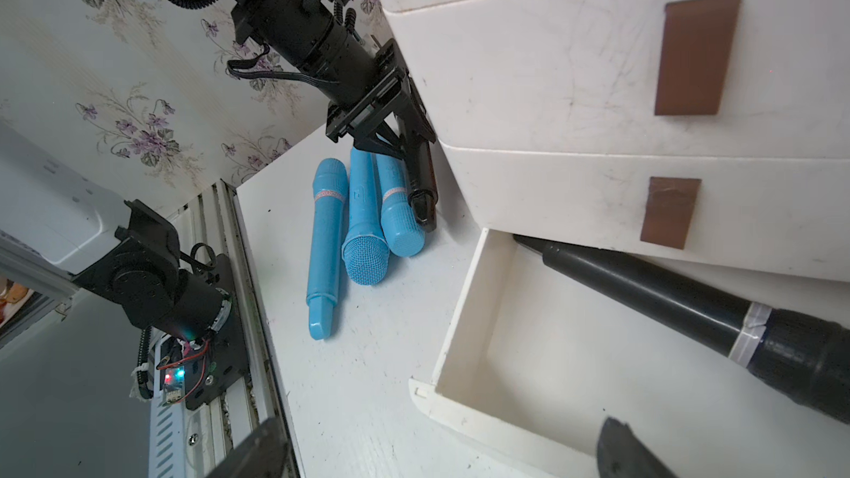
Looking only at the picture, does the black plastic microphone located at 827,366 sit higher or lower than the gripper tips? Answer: In the picture, the black plastic microphone located at 827,366 appears higher than the gripper tips.
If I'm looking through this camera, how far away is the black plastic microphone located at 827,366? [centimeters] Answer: From the viewpoint of this photo, the black plastic microphone located at 827,366 is 17.9 centimetres away.
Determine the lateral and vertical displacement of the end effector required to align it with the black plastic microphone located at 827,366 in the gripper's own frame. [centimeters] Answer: To center the black plastic microphone located at 827,366 on the tool axis, the gripper moves 19.4 centimetres right and 4.8 centimetres down.
